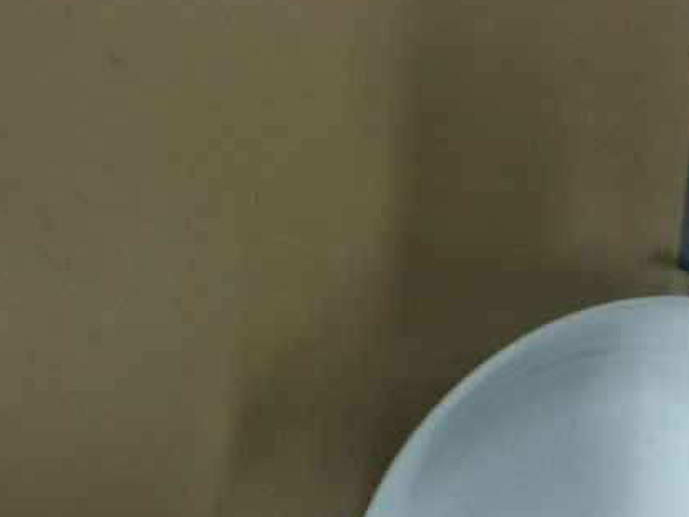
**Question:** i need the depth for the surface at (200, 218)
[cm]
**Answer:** 22.0 centimetres

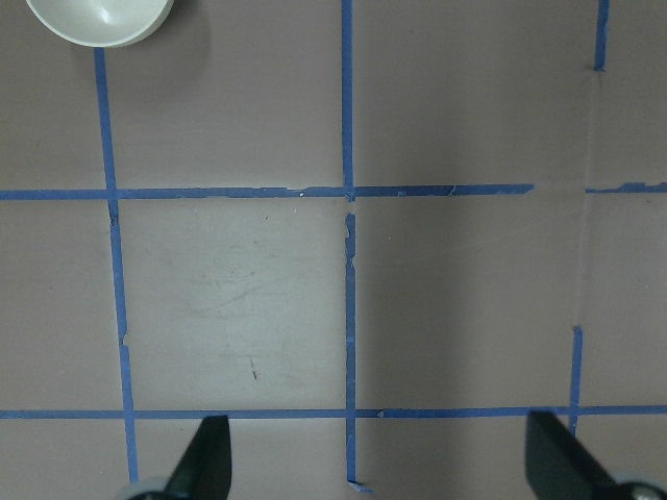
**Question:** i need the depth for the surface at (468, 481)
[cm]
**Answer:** 53.5 centimetres

